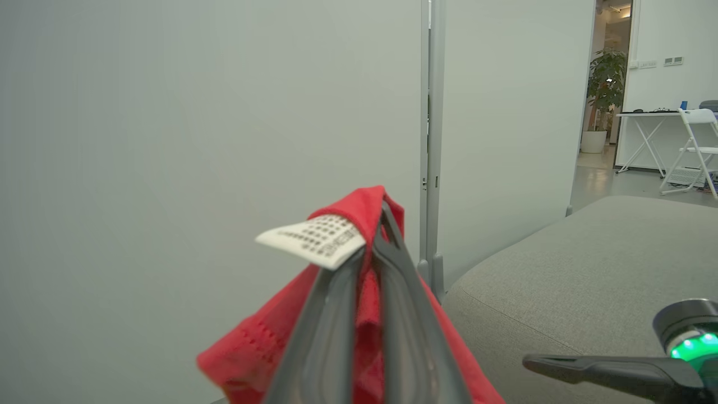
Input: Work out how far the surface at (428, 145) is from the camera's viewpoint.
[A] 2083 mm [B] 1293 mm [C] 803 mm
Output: [C] 803 mm
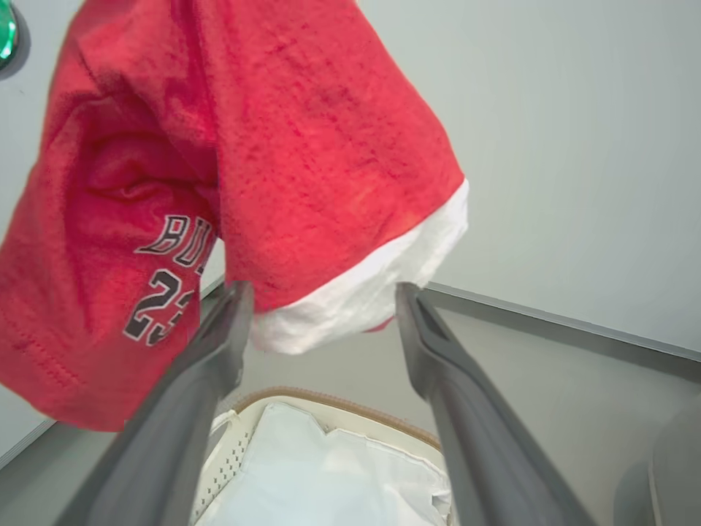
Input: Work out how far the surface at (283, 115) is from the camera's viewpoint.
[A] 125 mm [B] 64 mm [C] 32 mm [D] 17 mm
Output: [A] 125 mm
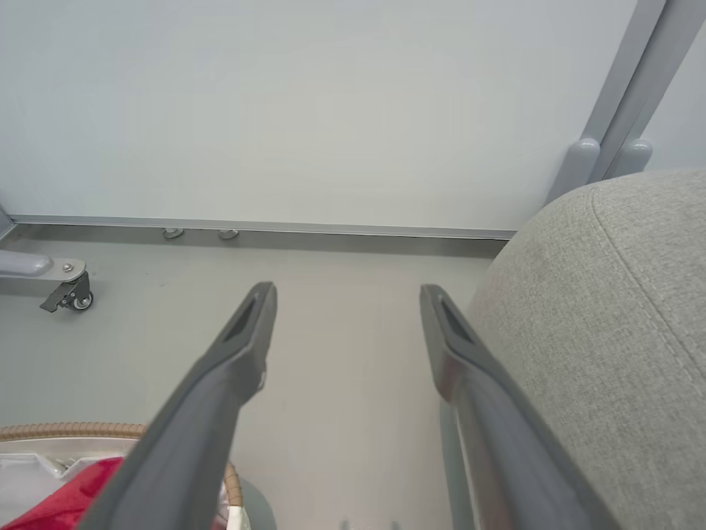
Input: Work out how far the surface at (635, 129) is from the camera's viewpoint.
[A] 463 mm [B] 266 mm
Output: [A] 463 mm
